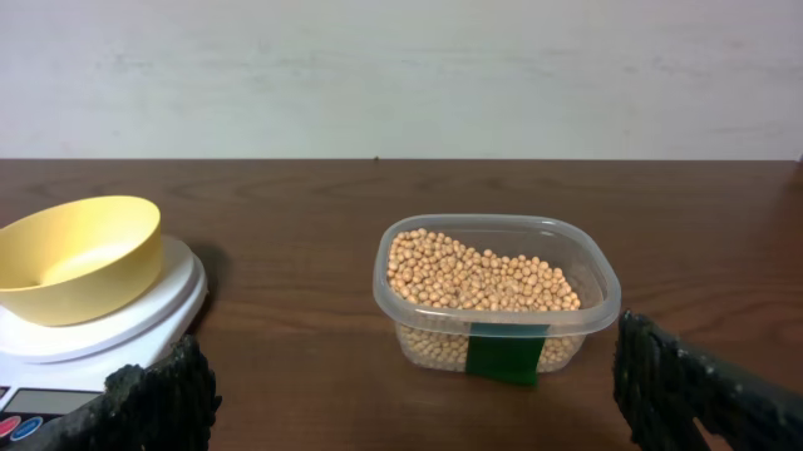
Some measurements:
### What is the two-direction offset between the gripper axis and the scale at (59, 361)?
Left 0.228m and down 0.126m

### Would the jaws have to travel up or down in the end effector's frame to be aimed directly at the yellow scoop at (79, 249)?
Down

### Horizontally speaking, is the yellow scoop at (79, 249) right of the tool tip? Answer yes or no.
No

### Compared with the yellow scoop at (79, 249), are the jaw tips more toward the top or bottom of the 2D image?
Bottom

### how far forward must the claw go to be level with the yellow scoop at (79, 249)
Around 0.222m

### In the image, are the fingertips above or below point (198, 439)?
Above

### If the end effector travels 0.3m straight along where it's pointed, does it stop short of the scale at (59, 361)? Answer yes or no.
No

